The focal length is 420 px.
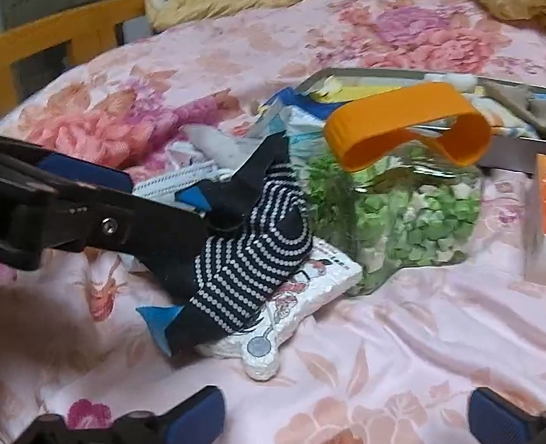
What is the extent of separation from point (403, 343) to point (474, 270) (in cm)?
7.7

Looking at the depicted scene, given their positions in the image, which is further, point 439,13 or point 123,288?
point 439,13

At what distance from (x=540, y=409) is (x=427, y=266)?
0.435 feet

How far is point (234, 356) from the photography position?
0.634 feet

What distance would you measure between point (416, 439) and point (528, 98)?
36.8cm

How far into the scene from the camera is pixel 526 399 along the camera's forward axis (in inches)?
6.23

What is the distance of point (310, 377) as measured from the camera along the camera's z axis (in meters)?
0.184

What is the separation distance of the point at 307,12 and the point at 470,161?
66.1cm

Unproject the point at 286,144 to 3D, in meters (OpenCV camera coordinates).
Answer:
(0.008, -0.051, 0.272)

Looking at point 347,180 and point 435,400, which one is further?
point 347,180

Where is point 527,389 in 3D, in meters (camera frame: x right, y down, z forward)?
(0.122, 0.079, 0.162)

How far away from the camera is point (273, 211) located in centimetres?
23.6

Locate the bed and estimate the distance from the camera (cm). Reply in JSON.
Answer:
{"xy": [510, 350], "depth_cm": 18.5}

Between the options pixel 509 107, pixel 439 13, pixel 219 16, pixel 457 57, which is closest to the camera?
pixel 509 107

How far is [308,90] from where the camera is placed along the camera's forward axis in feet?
1.797

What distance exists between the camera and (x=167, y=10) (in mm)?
815

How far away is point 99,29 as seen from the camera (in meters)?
0.717

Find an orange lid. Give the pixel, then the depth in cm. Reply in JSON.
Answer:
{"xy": [406, 131], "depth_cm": 22.5}

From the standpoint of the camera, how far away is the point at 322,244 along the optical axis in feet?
0.788
